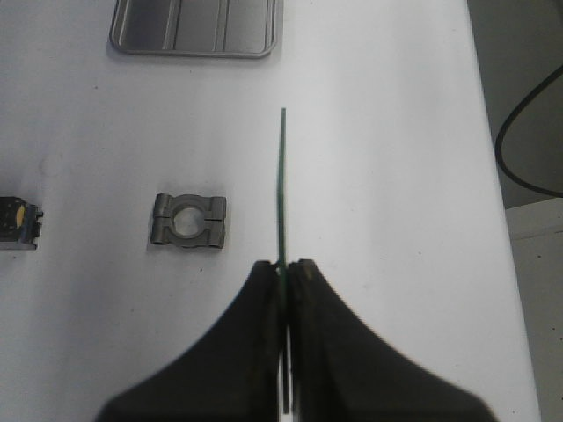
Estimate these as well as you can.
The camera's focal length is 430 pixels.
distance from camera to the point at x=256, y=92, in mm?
373 mm
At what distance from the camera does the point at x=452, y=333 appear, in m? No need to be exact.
0.30 m
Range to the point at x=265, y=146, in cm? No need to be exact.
35 cm
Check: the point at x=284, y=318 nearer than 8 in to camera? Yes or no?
yes
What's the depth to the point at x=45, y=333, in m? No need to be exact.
0.30 m
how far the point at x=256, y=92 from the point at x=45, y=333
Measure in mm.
243 mm
